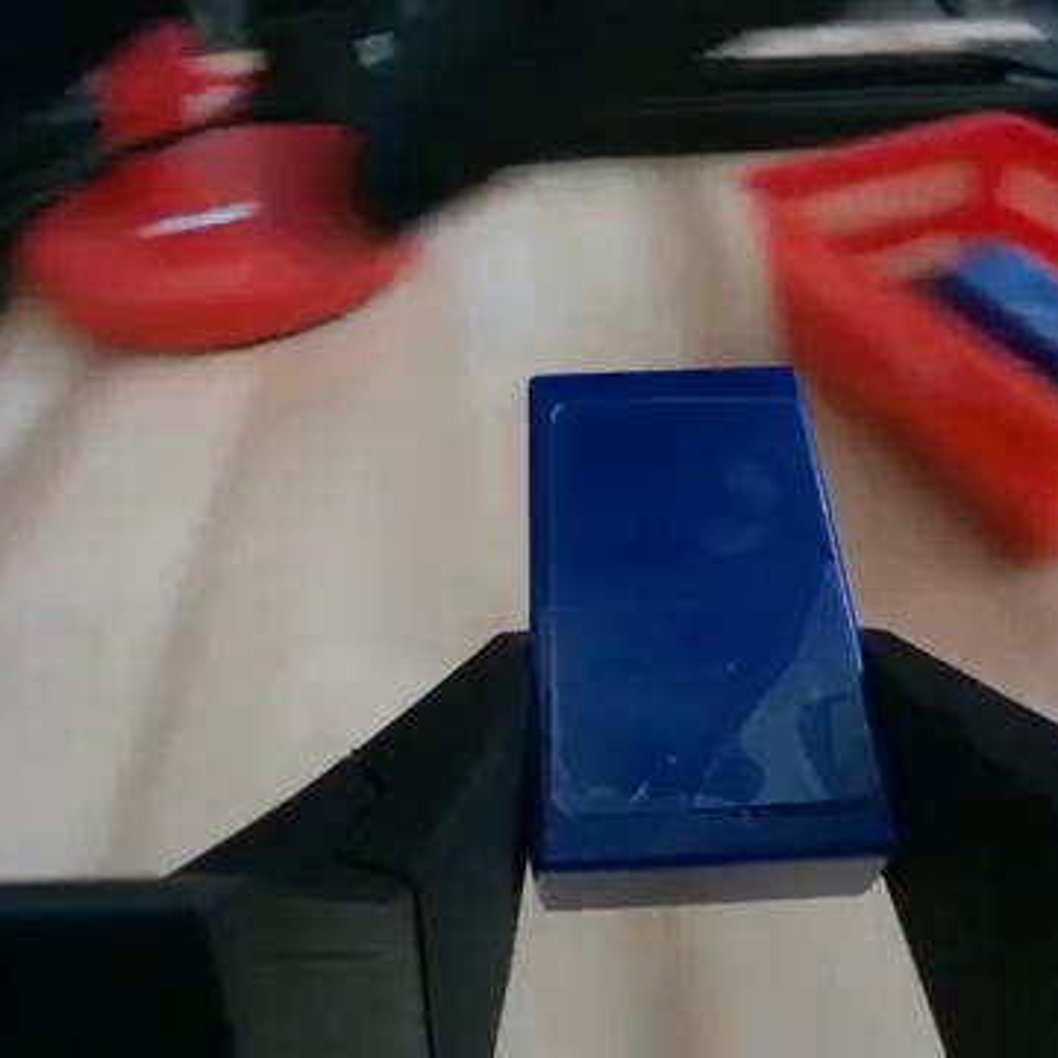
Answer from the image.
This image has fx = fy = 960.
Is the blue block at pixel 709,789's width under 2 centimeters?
no
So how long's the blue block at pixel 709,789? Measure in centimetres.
6
